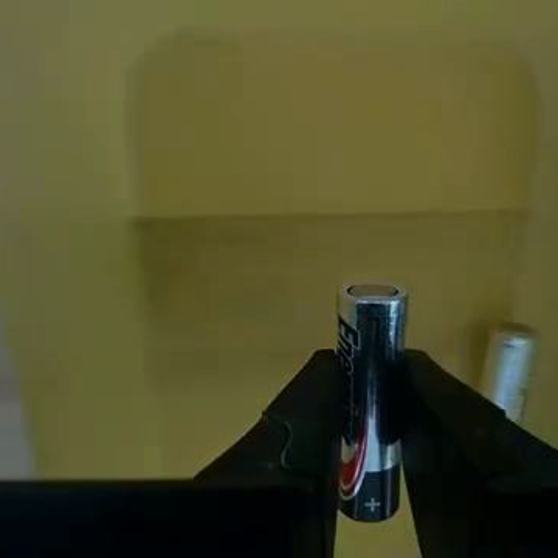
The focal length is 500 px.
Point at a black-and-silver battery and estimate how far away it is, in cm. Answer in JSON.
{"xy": [371, 303], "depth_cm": 8.8}
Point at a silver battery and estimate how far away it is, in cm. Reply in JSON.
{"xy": [506, 378], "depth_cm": 15.5}
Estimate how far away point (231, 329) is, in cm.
13.3
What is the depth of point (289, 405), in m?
0.08
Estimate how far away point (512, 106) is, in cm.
13.0
